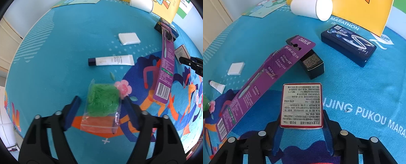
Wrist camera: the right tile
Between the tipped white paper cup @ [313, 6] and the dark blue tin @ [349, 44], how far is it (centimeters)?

It's about 11.7cm.

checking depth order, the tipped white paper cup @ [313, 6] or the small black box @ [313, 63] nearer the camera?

The small black box, I think.

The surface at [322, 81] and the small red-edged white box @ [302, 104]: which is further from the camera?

I'd go with the surface at [322, 81].

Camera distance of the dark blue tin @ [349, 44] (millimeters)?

It's roughly 148mm from the lens.

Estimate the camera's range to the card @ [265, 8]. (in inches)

The camera is 13.0in from the card @ [265, 8].

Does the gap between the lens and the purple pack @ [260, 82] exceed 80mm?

yes

